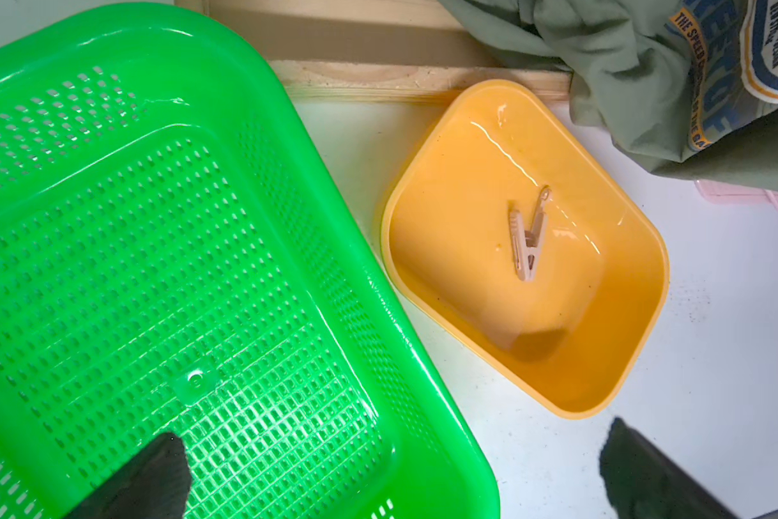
Suppose the green basket at (124, 16) gets flicked horizontally so it leaves the picture as soon as possible. Does it go right or left? Left.
If you push the green basket at (124, 16) toward the centre of the photo, on which side of it are you, right or left? Left.
